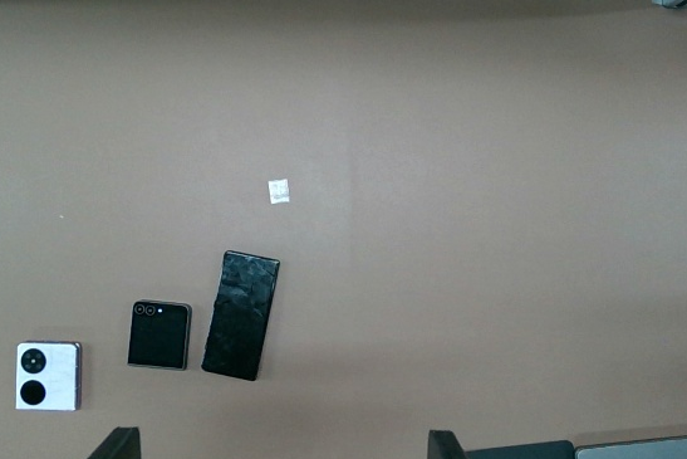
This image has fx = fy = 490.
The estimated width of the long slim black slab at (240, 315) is 7.1 cm.
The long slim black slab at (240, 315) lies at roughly 62.2 cm from the camera.
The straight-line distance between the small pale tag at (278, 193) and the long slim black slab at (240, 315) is 16.3 cm.
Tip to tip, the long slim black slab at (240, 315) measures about 15.6 cm.
